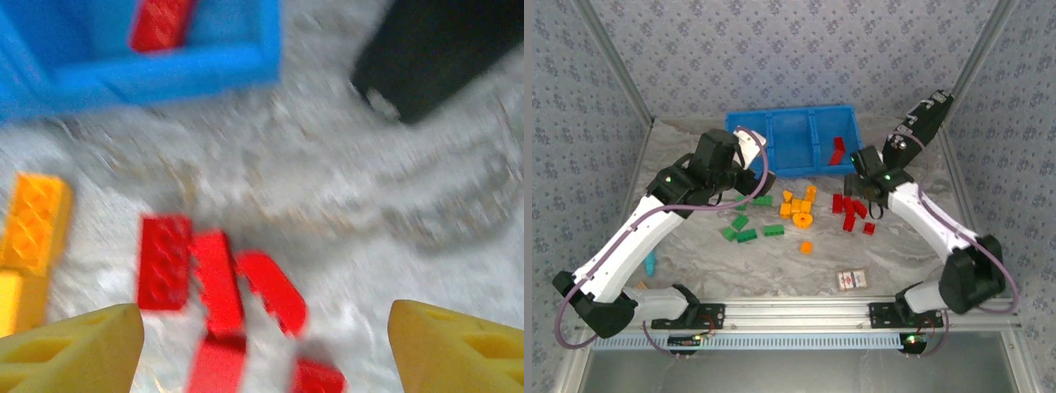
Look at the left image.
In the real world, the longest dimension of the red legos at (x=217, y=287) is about 66 mm.
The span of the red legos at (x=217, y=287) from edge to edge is 22 mm.
